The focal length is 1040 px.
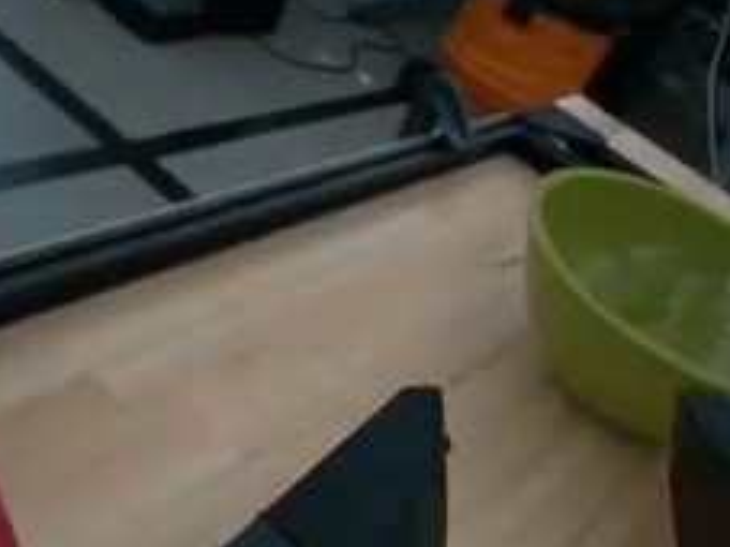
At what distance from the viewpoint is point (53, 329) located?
0.457 metres

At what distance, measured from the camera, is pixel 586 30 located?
2.708 m

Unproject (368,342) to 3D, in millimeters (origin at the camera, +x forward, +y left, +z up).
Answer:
(525, -3, -35)

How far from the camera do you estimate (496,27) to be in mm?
2785

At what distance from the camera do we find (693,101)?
3305 mm

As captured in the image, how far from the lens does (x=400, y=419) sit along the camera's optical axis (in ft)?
0.320

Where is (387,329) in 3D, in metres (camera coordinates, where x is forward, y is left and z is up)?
(0.539, -0.013, -0.029)

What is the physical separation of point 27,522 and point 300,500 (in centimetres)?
32.3

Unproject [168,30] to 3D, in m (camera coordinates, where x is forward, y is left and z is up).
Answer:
(2.698, 0.487, 0.614)

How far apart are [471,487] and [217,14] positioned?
8.142 feet

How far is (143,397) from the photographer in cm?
44.2

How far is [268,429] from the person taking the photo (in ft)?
1.479

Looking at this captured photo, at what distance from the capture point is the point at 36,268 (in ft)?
1.523

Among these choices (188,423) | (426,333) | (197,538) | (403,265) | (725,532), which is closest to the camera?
(725,532)

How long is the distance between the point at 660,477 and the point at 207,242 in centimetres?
25.7

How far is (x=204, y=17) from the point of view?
9.030 ft

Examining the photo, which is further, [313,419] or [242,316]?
[242,316]

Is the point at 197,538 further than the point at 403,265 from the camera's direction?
No

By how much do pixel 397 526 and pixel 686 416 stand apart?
0.039m

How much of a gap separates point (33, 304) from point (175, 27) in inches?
92.98

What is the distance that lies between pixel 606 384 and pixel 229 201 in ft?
0.710

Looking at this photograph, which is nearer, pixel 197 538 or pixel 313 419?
pixel 197 538

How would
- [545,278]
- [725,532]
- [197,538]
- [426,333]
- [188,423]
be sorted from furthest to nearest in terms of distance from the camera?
[426,333], [545,278], [188,423], [197,538], [725,532]
